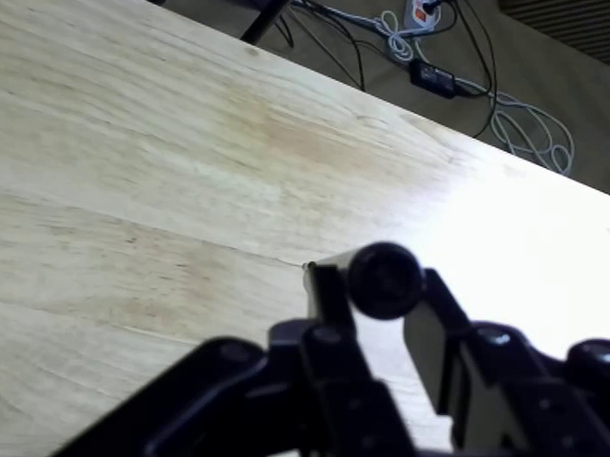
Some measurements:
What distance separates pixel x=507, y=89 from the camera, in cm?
194.2 centimeters
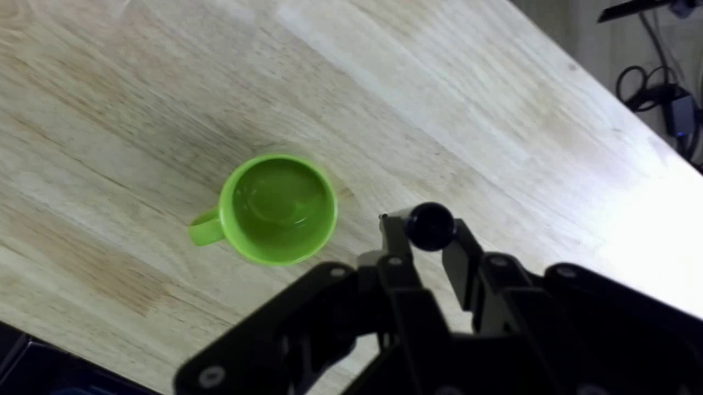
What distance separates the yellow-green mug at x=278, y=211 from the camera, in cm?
38.9 centimeters
